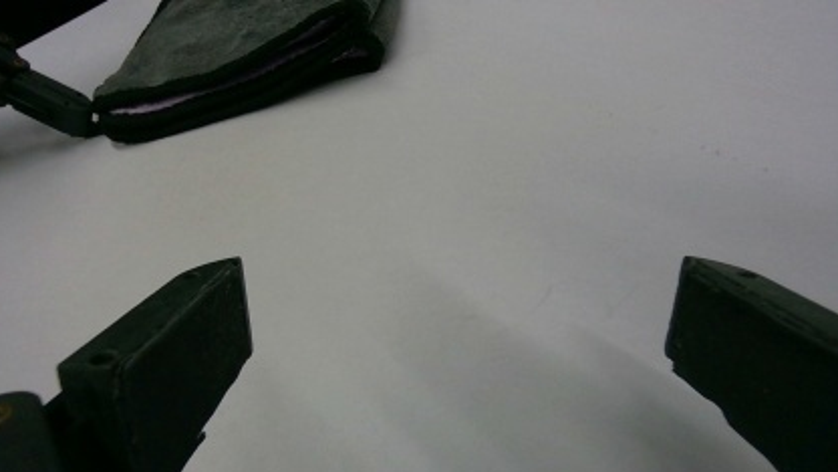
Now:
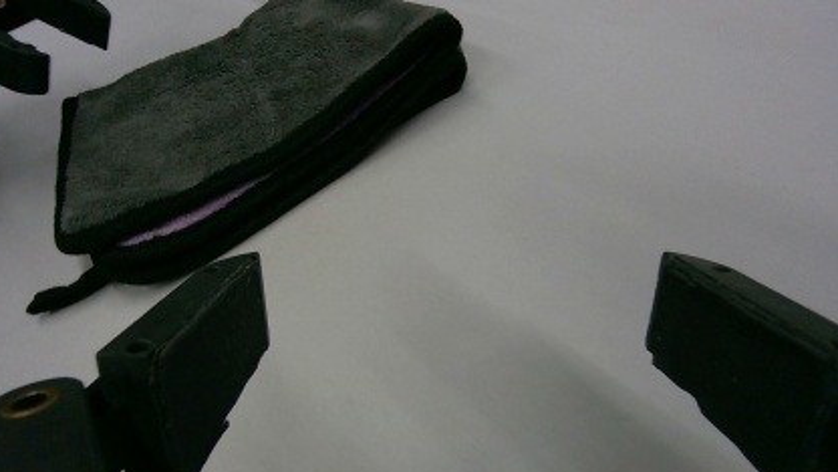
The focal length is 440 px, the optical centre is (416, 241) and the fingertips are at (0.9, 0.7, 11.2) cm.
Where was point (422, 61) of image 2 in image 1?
[332, 36]
